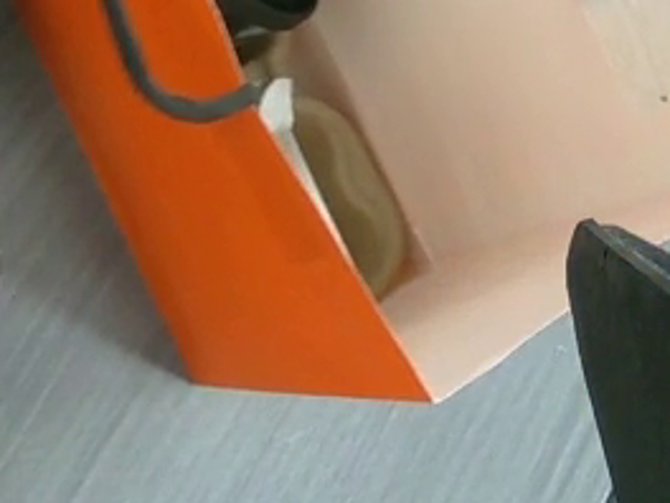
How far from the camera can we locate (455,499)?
498 mm

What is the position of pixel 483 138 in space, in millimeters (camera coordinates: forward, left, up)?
(378, -56, 43)

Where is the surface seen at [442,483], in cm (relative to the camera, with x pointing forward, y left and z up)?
(49.7, -5.1, -10.9)

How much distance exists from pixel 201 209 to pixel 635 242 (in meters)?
0.190

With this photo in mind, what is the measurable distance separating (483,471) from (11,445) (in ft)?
0.728

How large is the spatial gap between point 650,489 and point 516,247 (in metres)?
0.252

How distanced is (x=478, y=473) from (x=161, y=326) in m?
0.170

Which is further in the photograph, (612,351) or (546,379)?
(546,379)

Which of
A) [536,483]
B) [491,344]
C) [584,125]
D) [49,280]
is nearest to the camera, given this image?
[491,344]

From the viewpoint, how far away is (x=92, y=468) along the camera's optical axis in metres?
0.448

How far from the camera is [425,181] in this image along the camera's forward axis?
1.425ft

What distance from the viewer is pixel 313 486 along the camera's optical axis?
477mm

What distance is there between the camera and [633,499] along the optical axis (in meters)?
0.129

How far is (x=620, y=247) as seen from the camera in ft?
0.432

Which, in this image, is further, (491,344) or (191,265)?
(191,265)

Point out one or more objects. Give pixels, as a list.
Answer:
- orange paper bag (199, 290)

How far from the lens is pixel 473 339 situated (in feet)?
0.774

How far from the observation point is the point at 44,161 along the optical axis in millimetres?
453
